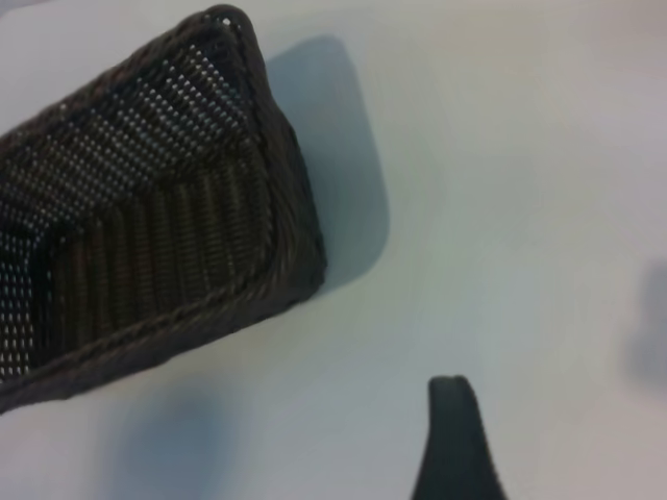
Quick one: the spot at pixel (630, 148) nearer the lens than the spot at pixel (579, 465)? no
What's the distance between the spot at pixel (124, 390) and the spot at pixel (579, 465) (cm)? 29.3 centimetres
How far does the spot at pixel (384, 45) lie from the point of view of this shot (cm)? 41.0 centimetres
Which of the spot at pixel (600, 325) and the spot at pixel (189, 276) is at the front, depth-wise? the spot at pixel (600, 325)
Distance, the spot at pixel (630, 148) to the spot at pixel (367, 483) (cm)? 23.9 centimetres
